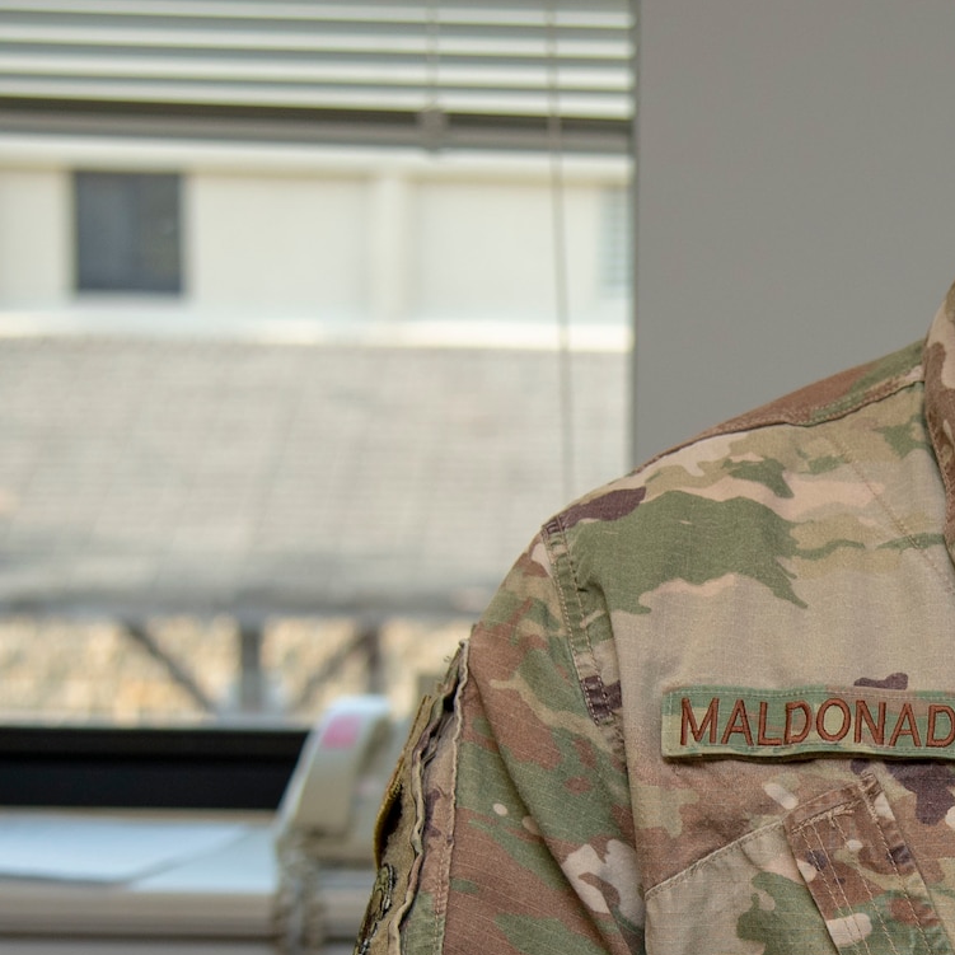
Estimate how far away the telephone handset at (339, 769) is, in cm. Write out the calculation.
Edges: (361, 695), (320, 859)
True span ≈ 15.5 cm
Span in pixels = √((361 − 320)² + (859 − 695)²) = 169 px
Focal length ≈ 2220 px
Depth = focal length × true span / span in pixels = 2220 × 15.5 / 169 = 203.6 cm
